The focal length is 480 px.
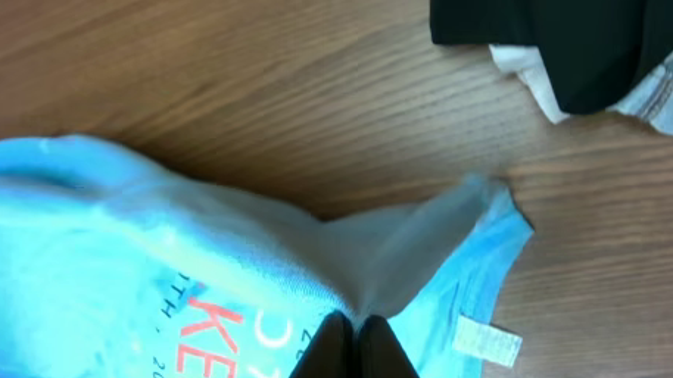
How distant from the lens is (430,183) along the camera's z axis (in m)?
0.364

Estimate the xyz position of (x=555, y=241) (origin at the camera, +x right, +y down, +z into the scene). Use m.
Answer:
(0.157, 0.038, 0.337)

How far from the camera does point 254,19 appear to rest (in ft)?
1.311

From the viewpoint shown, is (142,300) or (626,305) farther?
(142,300)

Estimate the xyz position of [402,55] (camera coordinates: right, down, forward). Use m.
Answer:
(0.051, -0.102, 0.359)

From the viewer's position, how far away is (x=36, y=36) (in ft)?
1.605

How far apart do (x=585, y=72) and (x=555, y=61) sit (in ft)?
0.057

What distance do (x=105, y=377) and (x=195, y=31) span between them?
34.2cm

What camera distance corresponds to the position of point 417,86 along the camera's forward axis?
35.8cm

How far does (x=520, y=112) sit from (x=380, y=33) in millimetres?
121

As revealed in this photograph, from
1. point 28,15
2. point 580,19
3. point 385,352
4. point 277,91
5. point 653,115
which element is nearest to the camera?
point 385,352

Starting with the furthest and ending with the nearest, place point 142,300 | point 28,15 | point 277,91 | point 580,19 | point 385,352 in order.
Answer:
point 28,15 → point 142,300 → point 277,91 → point 580,19 → point 385,352

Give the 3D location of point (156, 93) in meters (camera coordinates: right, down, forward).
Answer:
(-0.166, -0.089, 0.445)

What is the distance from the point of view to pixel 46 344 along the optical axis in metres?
0.503

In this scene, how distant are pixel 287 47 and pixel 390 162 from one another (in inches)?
5.05

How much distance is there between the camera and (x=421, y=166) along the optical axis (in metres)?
0.365

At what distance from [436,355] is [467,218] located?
0.371 ft

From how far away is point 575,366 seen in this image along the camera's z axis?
0.344 m

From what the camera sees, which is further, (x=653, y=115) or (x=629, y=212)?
(x=629, y=212)

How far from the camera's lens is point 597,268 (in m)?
0.329

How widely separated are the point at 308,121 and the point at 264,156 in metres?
0.052

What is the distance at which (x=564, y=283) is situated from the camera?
33.9 cm

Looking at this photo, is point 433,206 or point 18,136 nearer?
point 433,206
